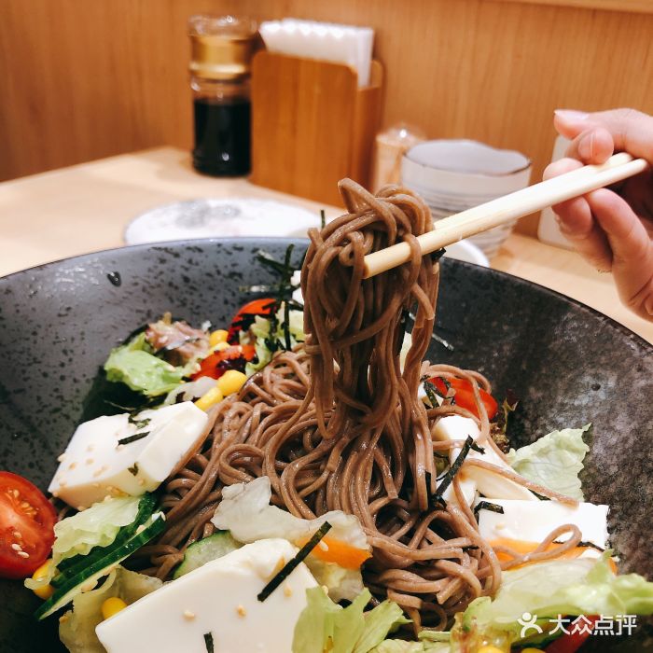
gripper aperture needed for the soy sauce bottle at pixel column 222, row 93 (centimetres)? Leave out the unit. 4.5
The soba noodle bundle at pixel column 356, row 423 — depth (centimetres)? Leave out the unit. 38.6
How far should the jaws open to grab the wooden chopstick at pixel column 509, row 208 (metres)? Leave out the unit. 0.009
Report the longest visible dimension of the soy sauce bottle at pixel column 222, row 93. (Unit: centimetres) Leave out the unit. 12.7
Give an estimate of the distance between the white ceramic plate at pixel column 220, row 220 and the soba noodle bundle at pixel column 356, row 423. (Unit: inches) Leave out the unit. 11.8
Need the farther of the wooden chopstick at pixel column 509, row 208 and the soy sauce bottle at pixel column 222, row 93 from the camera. soy sauce bottle
